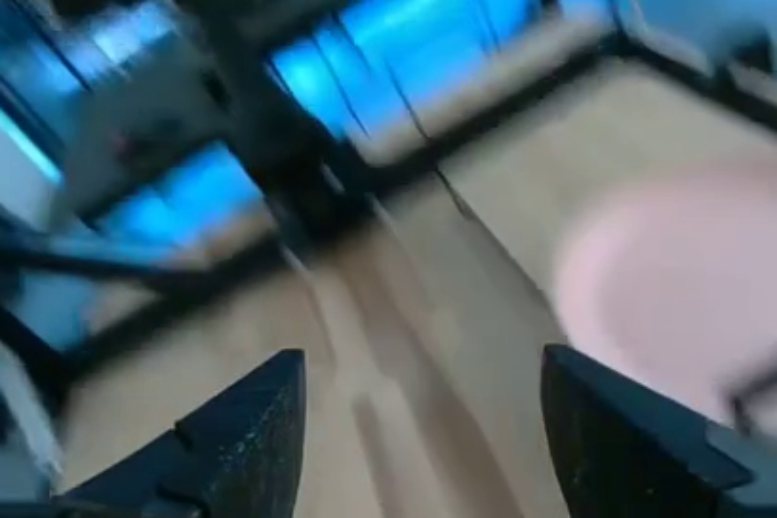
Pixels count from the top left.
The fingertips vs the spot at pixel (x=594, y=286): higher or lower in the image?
lower
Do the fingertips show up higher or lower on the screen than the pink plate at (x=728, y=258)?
lower
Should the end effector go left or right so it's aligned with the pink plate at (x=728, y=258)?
right
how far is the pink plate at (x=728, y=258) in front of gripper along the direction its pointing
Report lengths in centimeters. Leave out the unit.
24.2
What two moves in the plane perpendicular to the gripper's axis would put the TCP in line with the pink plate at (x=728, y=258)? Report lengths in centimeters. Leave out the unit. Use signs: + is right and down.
[20.1, 6.5]
